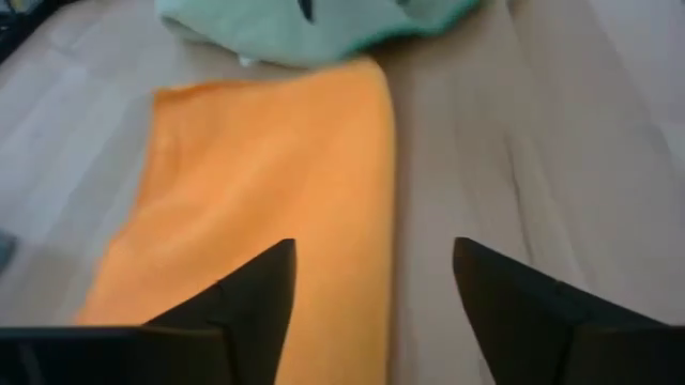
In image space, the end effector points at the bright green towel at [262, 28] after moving up.
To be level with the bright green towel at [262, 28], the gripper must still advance 0.223 m.
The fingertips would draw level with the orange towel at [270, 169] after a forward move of 0.096 m.
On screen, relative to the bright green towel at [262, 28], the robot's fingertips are lower.
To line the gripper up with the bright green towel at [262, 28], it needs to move 0.080 m to the left.
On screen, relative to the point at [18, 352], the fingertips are higher.
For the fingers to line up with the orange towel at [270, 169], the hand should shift 0.054 m to the left.
